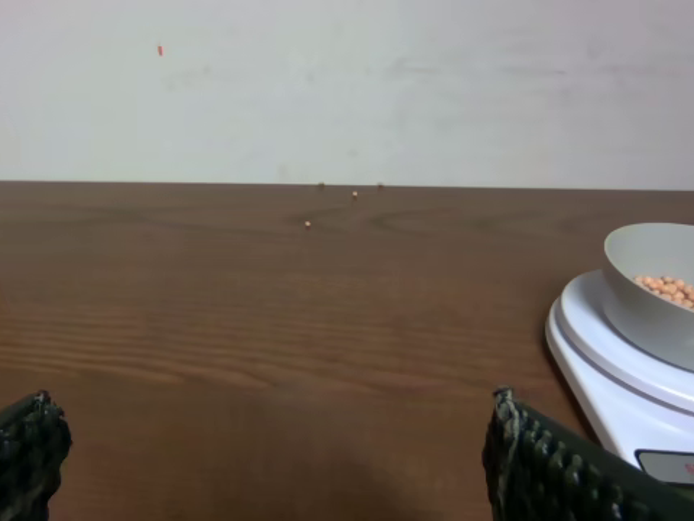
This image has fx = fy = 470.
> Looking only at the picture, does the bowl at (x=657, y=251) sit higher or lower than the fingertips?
higher
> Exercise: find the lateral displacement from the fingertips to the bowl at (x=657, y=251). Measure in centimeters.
26.8 centimeters right
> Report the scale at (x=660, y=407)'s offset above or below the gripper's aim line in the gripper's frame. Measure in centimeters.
12.0 centimeters down
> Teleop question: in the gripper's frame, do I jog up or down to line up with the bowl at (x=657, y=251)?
down
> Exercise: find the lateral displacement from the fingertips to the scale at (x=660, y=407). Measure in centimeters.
21.8 centimeters right
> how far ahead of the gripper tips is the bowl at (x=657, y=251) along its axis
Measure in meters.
approximately 0.230 meters
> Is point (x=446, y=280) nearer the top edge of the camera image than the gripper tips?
yes
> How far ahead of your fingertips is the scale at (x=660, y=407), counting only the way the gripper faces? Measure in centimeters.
approximately 13.2 centimeters
